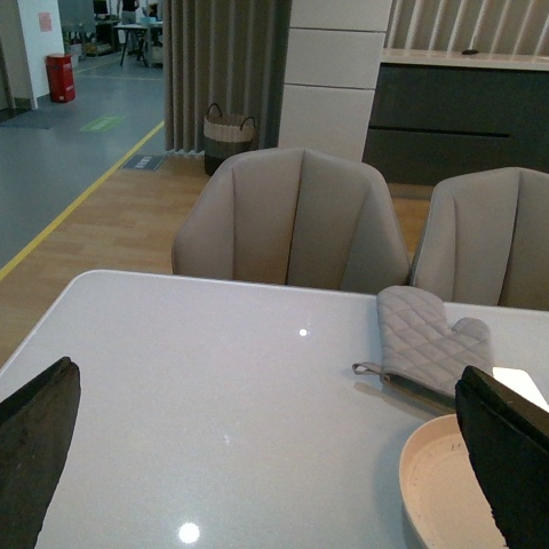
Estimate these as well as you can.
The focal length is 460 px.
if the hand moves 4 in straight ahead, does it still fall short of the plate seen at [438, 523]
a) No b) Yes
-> b
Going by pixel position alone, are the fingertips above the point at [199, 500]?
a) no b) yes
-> b
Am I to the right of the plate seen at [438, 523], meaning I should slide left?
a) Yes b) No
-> b
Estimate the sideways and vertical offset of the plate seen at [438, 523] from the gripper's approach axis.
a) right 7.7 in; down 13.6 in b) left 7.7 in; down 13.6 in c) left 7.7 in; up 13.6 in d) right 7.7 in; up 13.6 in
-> a
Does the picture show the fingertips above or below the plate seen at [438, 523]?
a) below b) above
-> b
